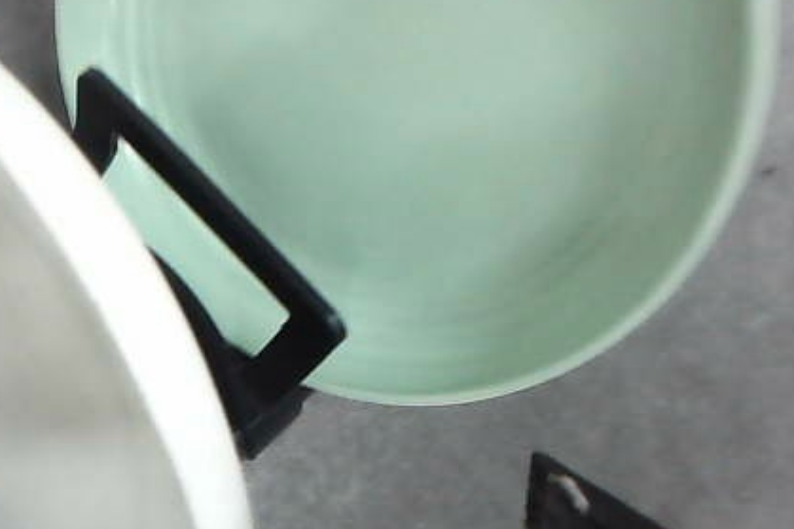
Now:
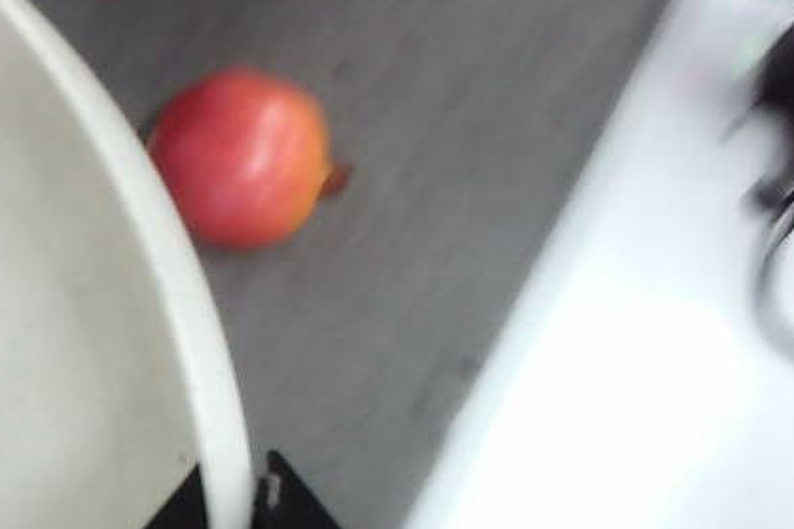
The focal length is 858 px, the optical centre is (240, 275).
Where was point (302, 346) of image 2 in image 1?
out of view
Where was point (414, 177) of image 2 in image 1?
out of view
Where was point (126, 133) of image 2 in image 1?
moved
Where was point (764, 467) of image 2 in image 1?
out of view
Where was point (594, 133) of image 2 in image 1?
out of view
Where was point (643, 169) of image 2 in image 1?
out of view
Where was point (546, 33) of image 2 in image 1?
out of view
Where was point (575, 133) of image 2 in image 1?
out of view
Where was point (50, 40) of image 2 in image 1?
moved
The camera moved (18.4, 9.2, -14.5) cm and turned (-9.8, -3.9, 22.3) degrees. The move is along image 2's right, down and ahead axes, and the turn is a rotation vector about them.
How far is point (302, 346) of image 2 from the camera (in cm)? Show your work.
Same point in image 1: out of view, so can't triangulate
Estimated depth ≈ 41.6 cm
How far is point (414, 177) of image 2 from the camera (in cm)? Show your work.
Same point in image 1: out of view, so can't triangulate
Estimated depth ≈ 42.9 cm
